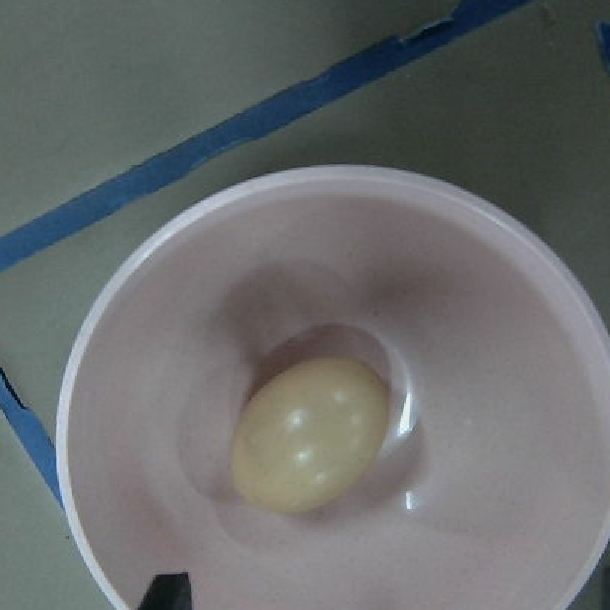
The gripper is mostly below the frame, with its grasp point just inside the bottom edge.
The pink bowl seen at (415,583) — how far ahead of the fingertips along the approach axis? Approx. 6.0 cm
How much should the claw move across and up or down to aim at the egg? 2.0 cm left, 2.5 cm up
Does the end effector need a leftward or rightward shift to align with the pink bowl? Right
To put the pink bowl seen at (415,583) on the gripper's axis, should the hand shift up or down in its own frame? Down
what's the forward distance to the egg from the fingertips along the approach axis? Approx. 5.5 cm
